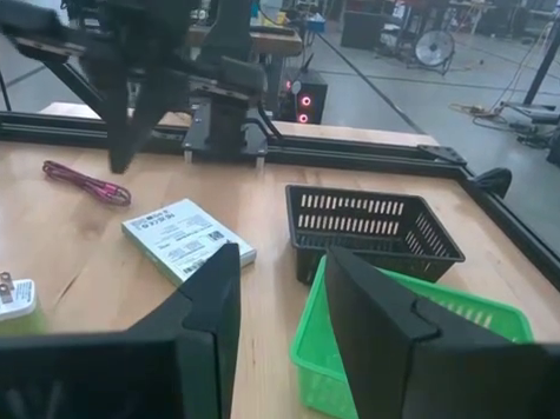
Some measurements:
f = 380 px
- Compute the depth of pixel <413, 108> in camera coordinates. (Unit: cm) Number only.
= 387.5
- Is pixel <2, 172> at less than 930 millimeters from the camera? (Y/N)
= Y
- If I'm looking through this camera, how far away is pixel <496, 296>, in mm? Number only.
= 394
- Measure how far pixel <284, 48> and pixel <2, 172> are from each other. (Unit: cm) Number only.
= 141.9
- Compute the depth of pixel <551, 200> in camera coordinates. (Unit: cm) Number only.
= 258.1
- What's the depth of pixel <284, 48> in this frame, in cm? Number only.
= 167.1
